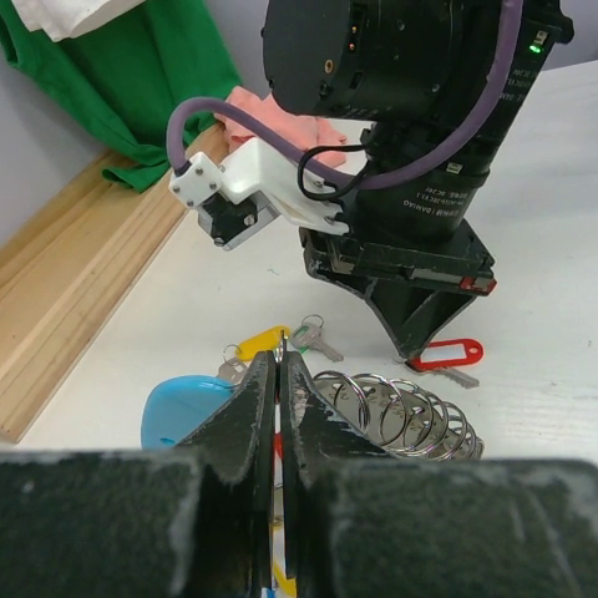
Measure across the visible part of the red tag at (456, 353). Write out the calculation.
Real span: about 4.4 cm
Endpoints: (416, 358), (482, 350)
Span in the image = sqrt((482 - 416)^2 + (358 - 350)^2) = 66 px
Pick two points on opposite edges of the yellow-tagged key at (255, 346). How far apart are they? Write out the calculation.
Real span: about 4.9 cm
Endpoints: (236, 355), (289, 331)
Span in the image = sqrt((289 - 236)^2 + (355 - 331)^2) = 58 px
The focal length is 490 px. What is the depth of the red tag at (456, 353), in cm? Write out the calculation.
Distance from the camera = focal length * real span / span in the image = 490 * 4.4 / 66 = 32.7 cm
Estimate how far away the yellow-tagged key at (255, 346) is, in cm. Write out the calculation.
Distance from the camera = focal length * real span / span in the image = 490 * 4.9 / 58 = 41.4 cm
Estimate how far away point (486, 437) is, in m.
0.281
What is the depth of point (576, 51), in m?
0.630
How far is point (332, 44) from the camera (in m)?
0.159
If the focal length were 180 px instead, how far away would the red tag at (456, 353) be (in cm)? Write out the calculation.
Distance from the camera = focal length * real span / span in the image = 180 * 4.4 / 66 = 12.0 cm
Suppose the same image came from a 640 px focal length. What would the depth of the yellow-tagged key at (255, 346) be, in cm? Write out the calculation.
Distance from the camera = focal length * real span / span in the image = 640 * 4.9 / 58 = 54.1 cm
